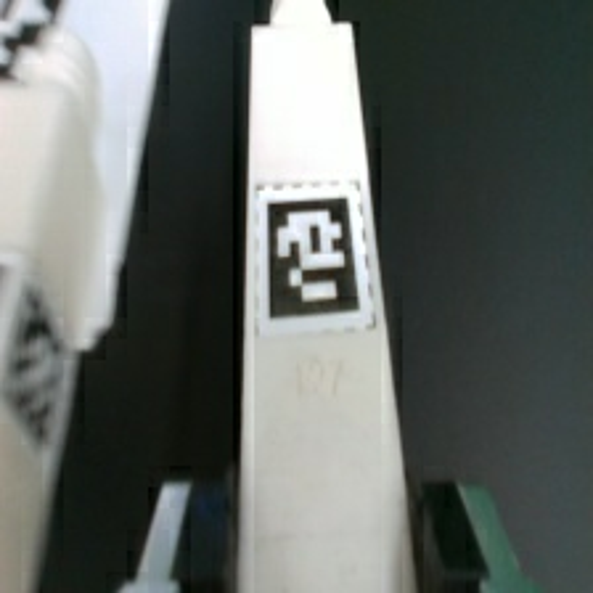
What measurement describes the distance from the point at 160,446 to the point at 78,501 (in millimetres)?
23

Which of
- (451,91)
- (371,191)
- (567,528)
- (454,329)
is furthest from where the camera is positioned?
(451,91)

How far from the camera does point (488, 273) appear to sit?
147mm

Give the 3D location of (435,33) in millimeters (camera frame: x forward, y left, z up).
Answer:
(195, -63, 68)

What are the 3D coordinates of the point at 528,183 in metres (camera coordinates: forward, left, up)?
(0.161, -0.087, 0.023)

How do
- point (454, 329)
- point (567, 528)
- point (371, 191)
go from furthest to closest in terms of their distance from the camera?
1. point (371, 191)
2. point (454, 329)
3. point (567, 528)

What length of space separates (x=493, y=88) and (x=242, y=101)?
0.108 m

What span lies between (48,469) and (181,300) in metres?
0.047

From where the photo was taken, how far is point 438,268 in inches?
5.81

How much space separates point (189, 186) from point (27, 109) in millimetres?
53

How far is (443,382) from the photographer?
132 mm

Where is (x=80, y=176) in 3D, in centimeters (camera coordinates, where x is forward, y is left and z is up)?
(13.7, 7.2, 2.1)

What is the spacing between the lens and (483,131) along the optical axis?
0.172 metres

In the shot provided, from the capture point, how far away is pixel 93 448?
12.5cm

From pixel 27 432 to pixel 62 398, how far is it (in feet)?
0.052

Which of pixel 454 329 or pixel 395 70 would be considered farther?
pixel 395 70

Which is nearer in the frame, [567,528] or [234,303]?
[567,528]

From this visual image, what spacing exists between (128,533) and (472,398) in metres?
0.104

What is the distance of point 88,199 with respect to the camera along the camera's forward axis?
5.59 inches

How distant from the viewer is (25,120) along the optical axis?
0.128 m

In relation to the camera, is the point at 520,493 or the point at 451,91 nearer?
the point at 520,493

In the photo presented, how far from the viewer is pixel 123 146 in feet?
0.556

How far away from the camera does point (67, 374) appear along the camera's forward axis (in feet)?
0.427
